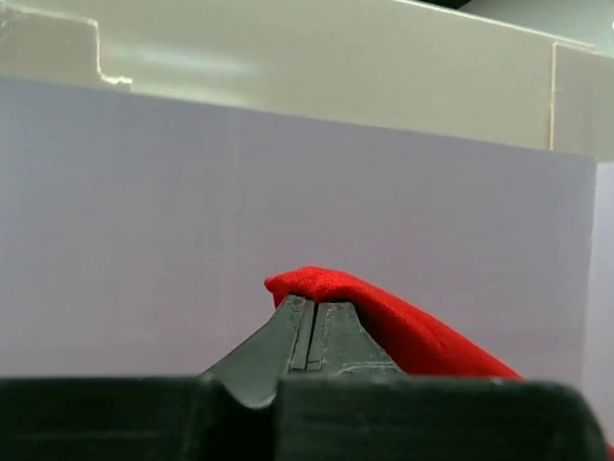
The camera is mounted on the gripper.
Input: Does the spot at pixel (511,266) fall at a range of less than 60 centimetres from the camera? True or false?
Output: False.
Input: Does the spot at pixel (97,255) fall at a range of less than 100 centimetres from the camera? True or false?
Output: True.
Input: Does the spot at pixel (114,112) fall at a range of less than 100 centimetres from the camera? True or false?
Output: True.
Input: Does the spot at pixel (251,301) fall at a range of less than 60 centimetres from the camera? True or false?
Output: False.
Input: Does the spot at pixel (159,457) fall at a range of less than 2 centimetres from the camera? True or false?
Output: False.
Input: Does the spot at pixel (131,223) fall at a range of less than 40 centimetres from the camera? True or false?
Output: False.
